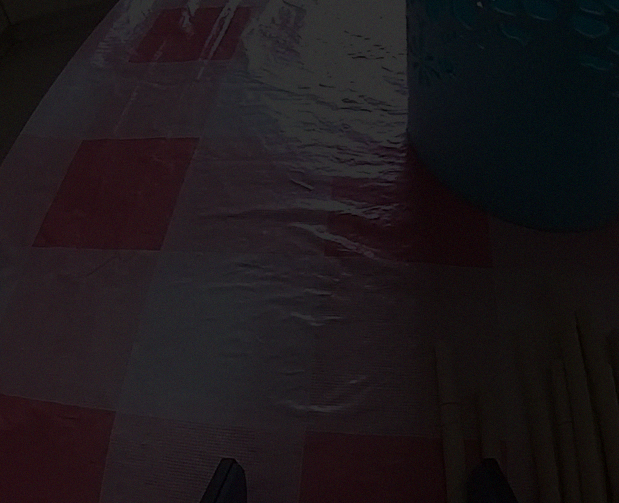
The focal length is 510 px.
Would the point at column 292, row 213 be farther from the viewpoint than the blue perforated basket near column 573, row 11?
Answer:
Yes.
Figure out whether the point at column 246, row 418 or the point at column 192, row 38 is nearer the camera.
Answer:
The point at column 246, row 418.
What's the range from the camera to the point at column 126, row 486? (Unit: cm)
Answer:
Approximately 12.1 centimetres.
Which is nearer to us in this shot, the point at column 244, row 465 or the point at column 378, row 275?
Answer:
The point at column 244, row 465.
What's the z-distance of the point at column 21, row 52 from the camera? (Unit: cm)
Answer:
Approximately 117.4 centimetres.
